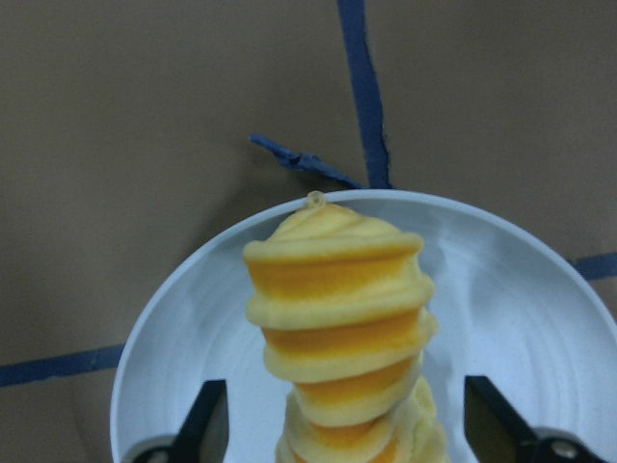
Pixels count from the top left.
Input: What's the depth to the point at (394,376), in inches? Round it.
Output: 5 inches
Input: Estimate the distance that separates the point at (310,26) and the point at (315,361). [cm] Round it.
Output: 12 centimeters
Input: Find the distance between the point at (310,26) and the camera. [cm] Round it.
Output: 17 centimeters
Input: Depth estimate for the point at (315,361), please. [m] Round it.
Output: 0.13 meters
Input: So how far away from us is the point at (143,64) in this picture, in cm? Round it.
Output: 18 centimeters
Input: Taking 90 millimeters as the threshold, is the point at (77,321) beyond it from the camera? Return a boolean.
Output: True
